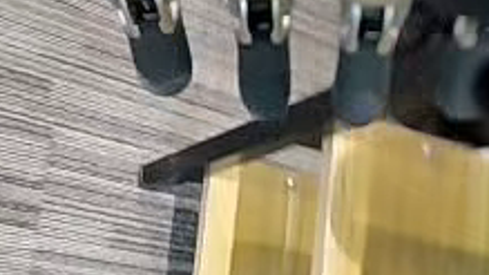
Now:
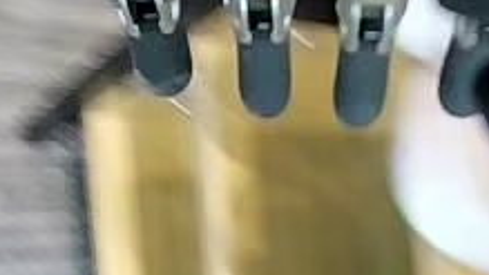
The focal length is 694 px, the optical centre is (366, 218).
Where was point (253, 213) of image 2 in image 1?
out of view
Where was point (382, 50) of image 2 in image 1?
on the gripper
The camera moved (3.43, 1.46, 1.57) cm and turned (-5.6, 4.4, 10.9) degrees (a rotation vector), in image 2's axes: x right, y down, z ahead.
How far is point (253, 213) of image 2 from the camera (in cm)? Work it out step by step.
In image 1: out of view, so can't triangulate
Depth by eye: about 44.2 cm
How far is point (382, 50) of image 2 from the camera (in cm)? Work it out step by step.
In image 1: it moves with the camera, so can't triangulate
Depth by eye: about 15.5 cm
